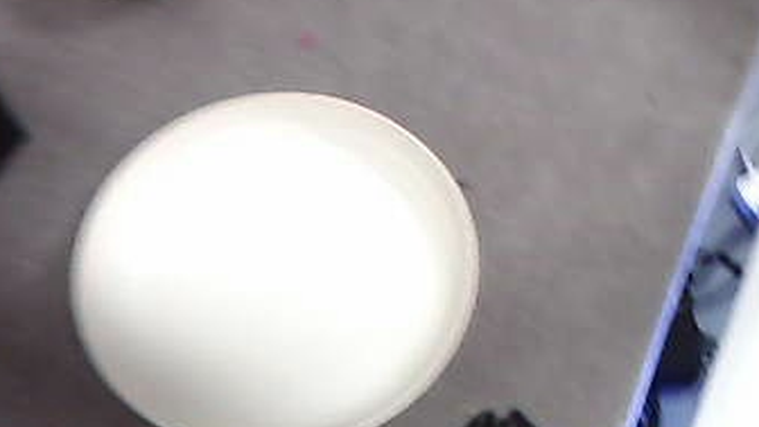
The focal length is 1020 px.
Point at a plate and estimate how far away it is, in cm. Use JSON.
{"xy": [278, 265], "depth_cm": 54.1}
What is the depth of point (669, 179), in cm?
58.2
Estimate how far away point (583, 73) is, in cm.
61.3
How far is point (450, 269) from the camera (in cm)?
54.3
